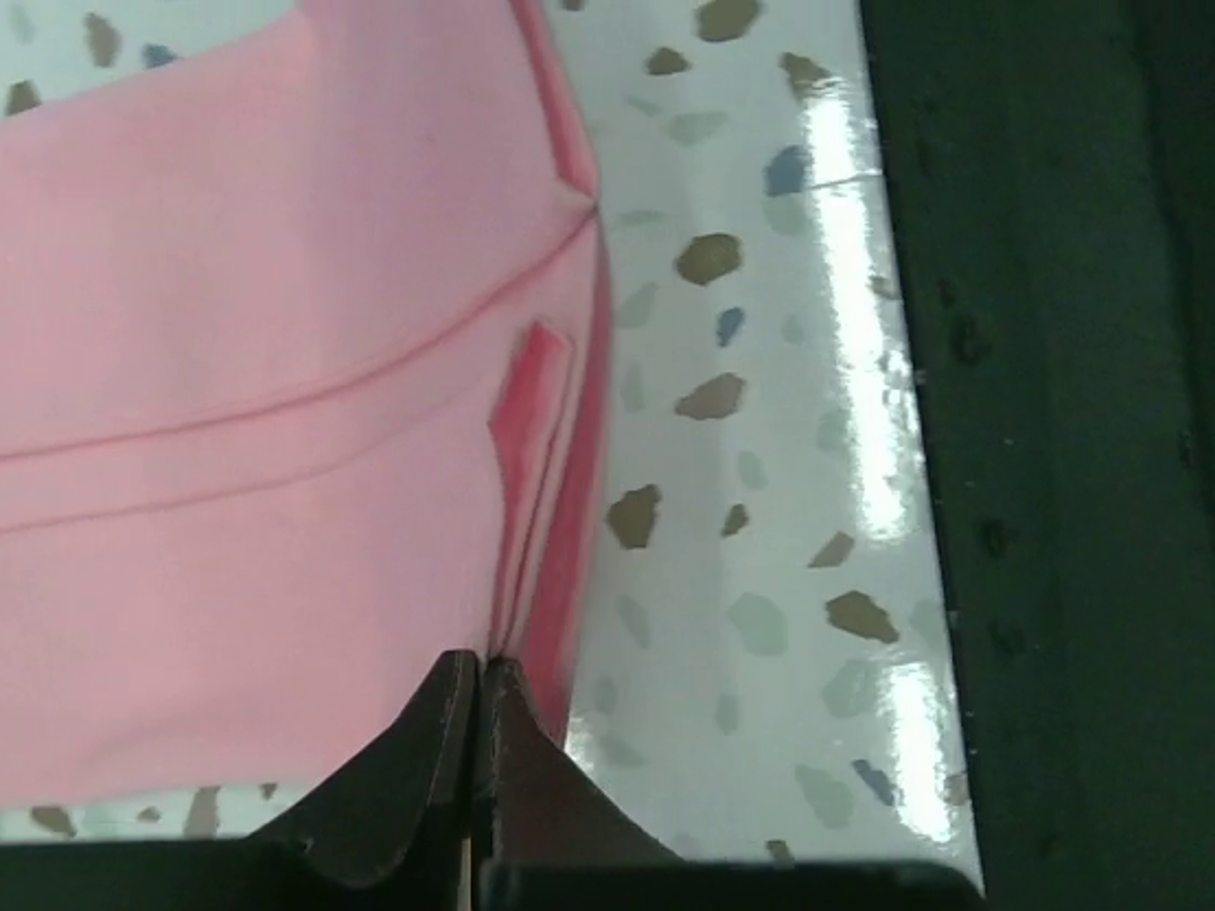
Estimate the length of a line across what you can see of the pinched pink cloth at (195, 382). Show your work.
Actual span ≈ 24.0 cm
Edge pixels: (169, 65), (229, 781)
Apparent span = √((229 − 169)² + (781 − 65)²) = 719 px
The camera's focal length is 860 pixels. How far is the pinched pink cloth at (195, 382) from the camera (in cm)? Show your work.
Depth = focal length × actual span ÷ apparent span = 860 × 24.0 ÷ 719 = 28.7 cm
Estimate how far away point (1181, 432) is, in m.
0.216
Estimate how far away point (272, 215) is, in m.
0.274
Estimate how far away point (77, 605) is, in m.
0.289
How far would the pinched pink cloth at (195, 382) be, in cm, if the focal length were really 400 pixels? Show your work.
Depth = focal length × actual span ÷ apparent span = 400 × 24.0 ÷ 719 = 13.4 cm
